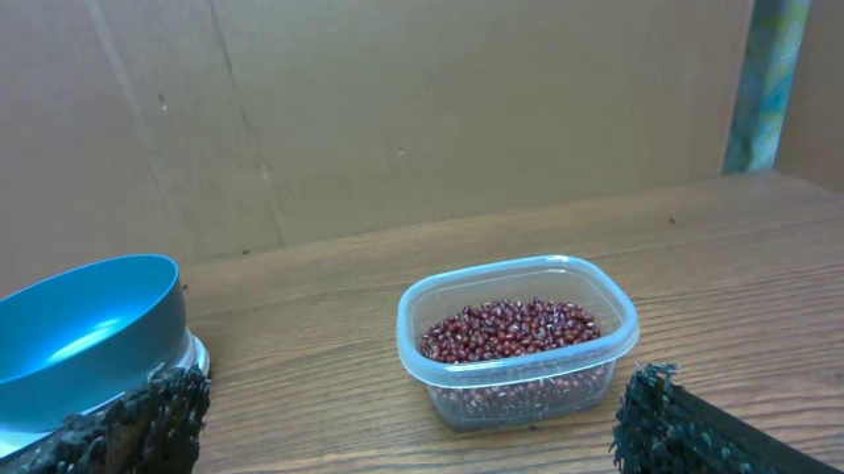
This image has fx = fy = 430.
From the camera, how far is the blue bowl located at <92, 324> (cm)?

Along the camera's viewing axis, the blue bowl located at <92, 324> is 39.9 centimeters out.

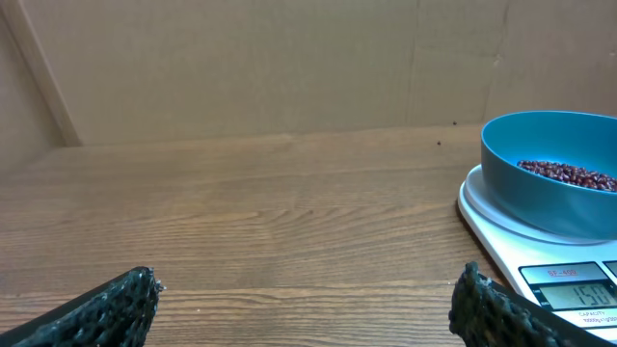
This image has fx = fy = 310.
From the camera, how far is the white scale located at <557, 268> (cm)?

Along the camera's viewing axis, the white scale located at <557, 268> is 26.8 centimeters out.

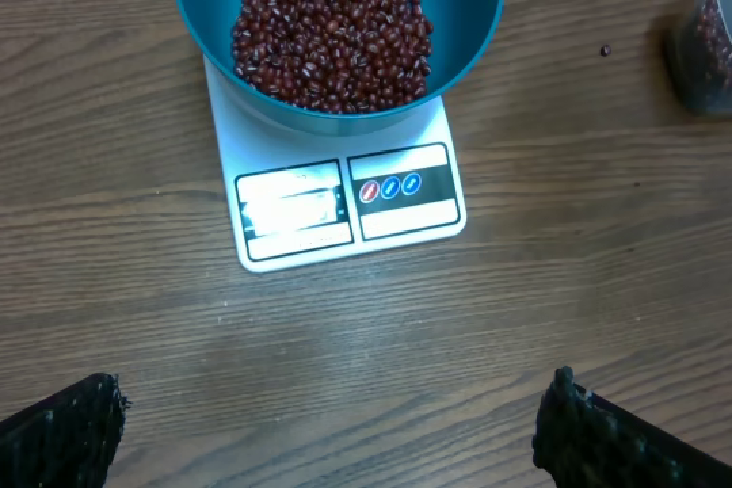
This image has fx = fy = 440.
From the camera, how far is the white scale located at <338, 197> (cm)?

Along the camera's viewing axis, the white scale located at <338, 197> is 28.7 centimeters out.

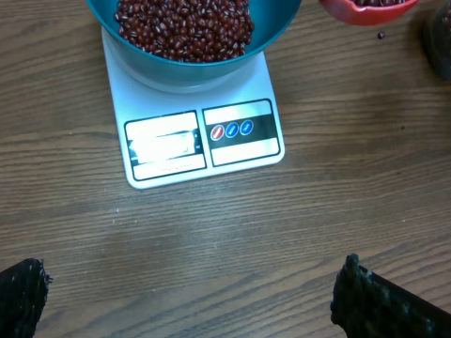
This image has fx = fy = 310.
From the camera, how far is the white scale located at <199, 130> (cm)?

Along the camera's viewing axis, the white scale located at <199, 130> is 28.6 centimeters out.

